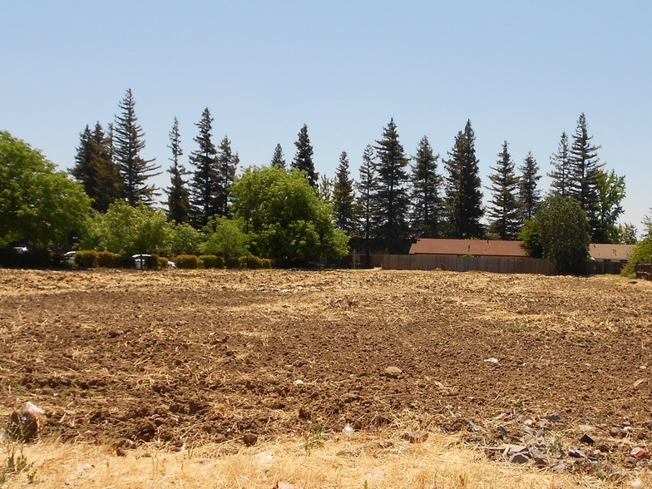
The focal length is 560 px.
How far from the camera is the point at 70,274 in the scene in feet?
93.4

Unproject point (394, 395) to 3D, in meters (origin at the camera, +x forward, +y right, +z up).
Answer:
(7.27, 0.89, -1.96)

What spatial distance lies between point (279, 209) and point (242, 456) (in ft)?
153

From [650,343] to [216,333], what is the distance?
8752 millimetres

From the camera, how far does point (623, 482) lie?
180 inches

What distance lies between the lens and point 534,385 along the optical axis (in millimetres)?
7782

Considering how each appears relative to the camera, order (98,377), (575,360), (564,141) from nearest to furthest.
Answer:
1. (98,377)
2. (575,360)
3. (564,141)

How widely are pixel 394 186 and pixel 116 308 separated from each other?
57017mm

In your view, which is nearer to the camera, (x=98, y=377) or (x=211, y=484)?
(x=211, y=484)

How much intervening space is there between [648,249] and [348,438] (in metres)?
35.5

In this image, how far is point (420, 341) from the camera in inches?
450

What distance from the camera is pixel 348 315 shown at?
50.8 ft

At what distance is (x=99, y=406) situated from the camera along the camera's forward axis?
6.61m

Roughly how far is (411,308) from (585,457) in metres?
12.2

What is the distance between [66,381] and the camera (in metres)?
7.38

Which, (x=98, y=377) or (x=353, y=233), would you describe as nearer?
(x=98, y=377)

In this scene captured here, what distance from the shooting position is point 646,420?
6.13m

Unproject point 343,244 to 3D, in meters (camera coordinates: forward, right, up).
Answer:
(52.83, 1.70, 0.04)

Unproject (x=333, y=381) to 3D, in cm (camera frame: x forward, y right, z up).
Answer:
(805, 10, -195)

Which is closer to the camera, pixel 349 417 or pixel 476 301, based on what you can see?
pixel 349 417

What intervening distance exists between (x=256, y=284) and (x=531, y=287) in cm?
1372

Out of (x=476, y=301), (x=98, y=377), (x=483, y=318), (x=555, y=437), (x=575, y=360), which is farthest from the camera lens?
(x=476, y=301)

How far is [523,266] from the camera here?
49089 millimetres
